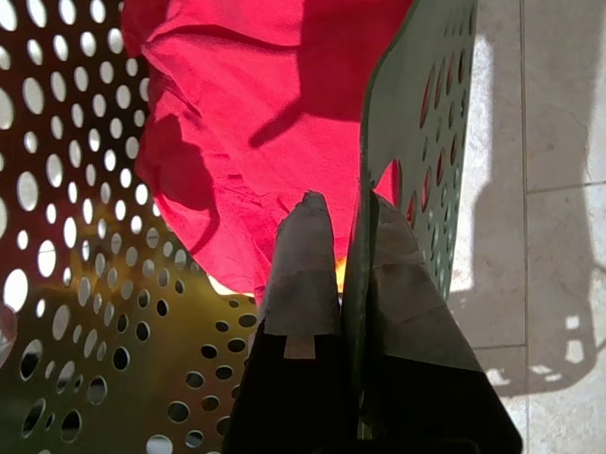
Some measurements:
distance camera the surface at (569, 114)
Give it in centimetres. 47.0 cm
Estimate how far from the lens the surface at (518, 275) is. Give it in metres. 0.550 m
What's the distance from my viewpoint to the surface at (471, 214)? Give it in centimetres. 52.8 cm
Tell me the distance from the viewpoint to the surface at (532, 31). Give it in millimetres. 444 mm
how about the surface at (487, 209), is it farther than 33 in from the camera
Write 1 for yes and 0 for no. 0
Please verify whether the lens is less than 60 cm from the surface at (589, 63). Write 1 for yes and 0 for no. 1
